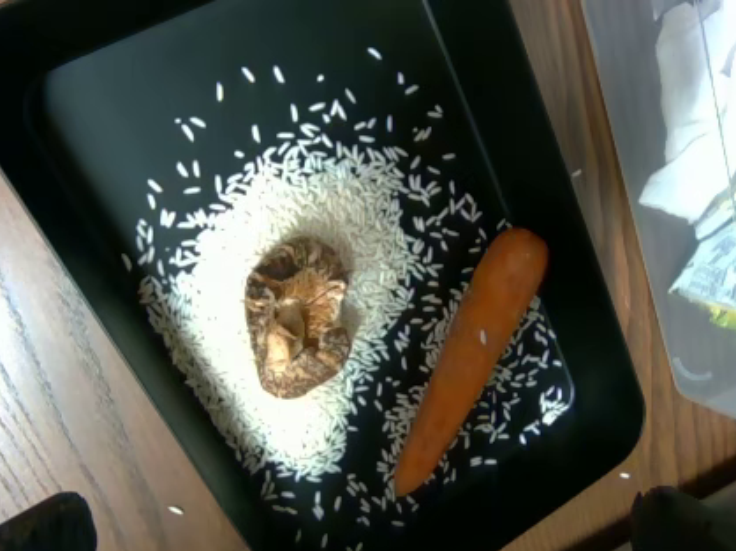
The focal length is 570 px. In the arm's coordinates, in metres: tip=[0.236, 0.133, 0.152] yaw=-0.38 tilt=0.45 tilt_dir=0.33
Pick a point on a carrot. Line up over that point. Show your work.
Carrot: pixel (507, 279)
Spot straight below the gripper: (233, 336)
Gap right in the picture ≈ 0.115 m
Gap up in the picture ≈ 0.024 m
Picture right, in the arm's axes = (cos(yaw), sin(yaw)) = (cos(-0.38), sin(-0.38)) = (0.929, -0.371)
Picture up, in the arm's axes = (-sin(yaw), cos(yaw)) = (0.371, 0.929)
Move = gap right × picture right + gap up × picture up = 0.115 × (0.929, -0.371) + 0.024 × (0.371, 0.929) = (0.116, -0.020) m
Goal = tip + move = (0.236, 0.133) + (0.116, -0.020) = (0.352, 0.113) m
Length of the move = √(0.116² + (-0.020)²) = 0.118 m
Already lined up (within 0.02 m)? 0.118 ≥ 0.02, so no
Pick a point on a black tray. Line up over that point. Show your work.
Black tray: pixel (453, 41)
Spot straight below the gripper: (233, 336)
Gap right in the picture ≈ 0.096 m
Gap up in the picture ≈ 0.127 m
Picture right, in the arm's axes = (cos(yaw), sin(yaw)) = (cos(-0.38), sin(-0.38)) = (0.929, -0.371)
Picture up, in the arm's axes = (-sin(yaw), cos(yaw)) = (0.371, 0.929)
Move = gap right × picture right + gap up × picture up = 0.096 × (0.929, -0.371) + 0.127 × (0.371, 0.929) = (0.136, 0.082) m
Goal = tip + move = (0.236, 0.133) + (0.136, 0.082) = (0.372, 0.215) m
Length of the move = √(0.136² + 0.082²) = 0.159 m
Already lined up (within 0.02 m)? 0.159 ≥ 0.02, so no
